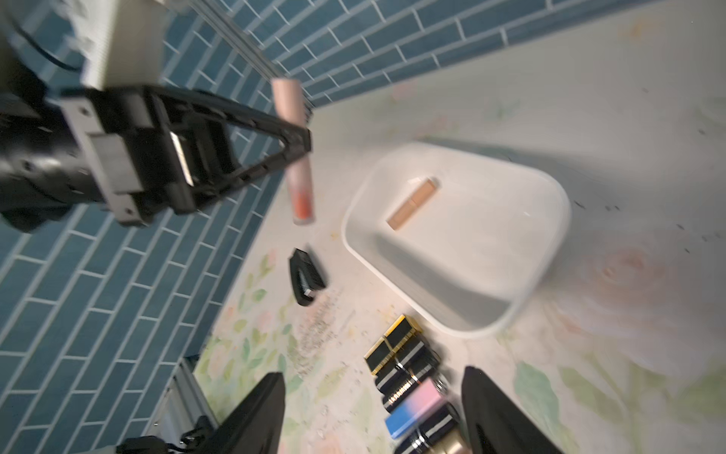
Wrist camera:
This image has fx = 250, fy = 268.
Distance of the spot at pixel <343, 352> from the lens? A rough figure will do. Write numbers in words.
Thirty-seven centimetres
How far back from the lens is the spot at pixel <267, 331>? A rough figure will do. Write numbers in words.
Forty-nine centimetres
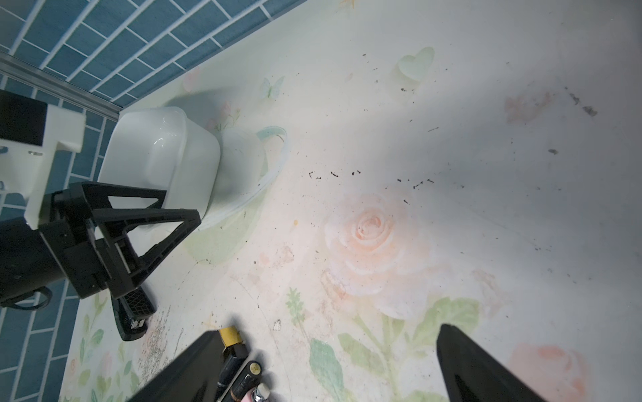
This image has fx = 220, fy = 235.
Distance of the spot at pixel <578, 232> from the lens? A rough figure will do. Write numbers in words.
Fifteen centimetres
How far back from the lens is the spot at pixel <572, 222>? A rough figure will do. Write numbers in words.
Fifteen centimetres
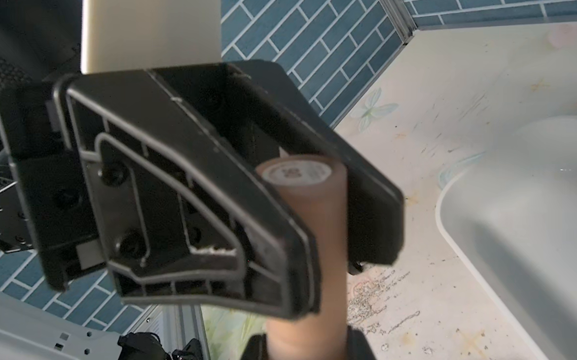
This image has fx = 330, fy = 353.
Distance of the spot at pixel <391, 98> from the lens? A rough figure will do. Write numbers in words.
Sixty-four centimetres
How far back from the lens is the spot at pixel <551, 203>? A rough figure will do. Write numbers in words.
Thirty-three centimetres
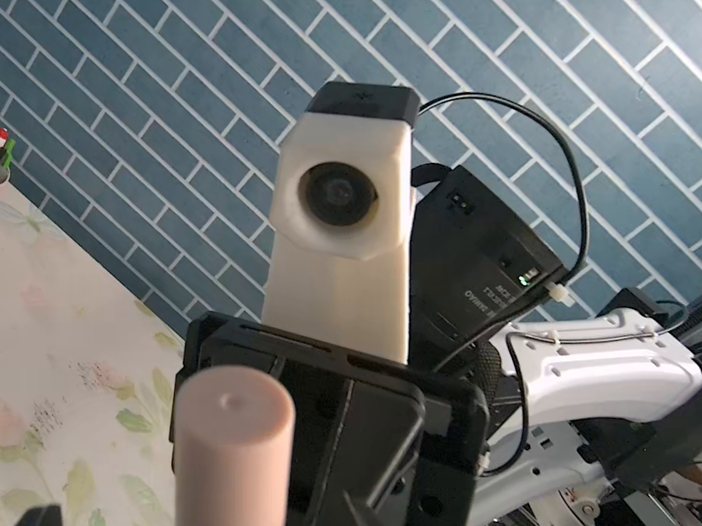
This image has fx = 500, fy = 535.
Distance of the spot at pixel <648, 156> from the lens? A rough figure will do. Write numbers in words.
Seventy-three centimetres
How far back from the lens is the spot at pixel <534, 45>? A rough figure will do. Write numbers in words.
Sixty-seven centimetres
